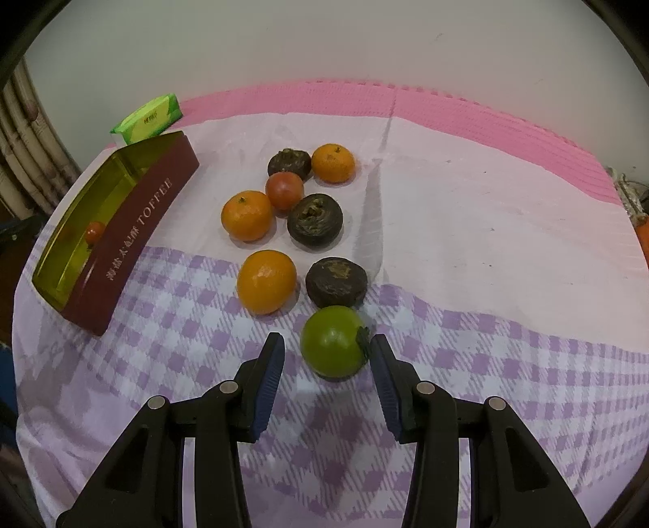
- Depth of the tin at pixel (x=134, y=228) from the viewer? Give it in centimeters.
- Around 18.3 cm.
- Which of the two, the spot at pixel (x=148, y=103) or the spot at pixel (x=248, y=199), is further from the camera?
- It would be the spot at pixel (x=148, y=103).
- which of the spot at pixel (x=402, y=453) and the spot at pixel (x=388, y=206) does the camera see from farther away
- It's the spot at pixel (x=388, y=206).
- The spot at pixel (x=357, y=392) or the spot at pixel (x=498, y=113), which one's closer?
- The spot at pixel (x=357, y=392) is nearer the lens.
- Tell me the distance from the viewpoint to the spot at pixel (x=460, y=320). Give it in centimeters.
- I'd estimate 14.3 cm.
